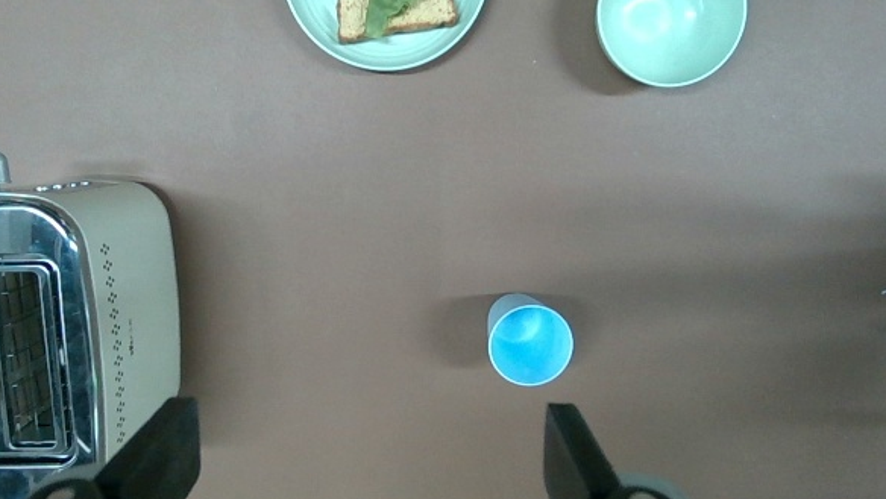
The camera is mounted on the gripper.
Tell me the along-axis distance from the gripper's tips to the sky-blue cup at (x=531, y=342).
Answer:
approx. 0.416 m
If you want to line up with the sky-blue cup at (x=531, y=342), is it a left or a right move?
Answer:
right
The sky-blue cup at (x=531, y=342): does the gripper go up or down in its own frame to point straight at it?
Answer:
down
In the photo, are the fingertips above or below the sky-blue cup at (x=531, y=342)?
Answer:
below
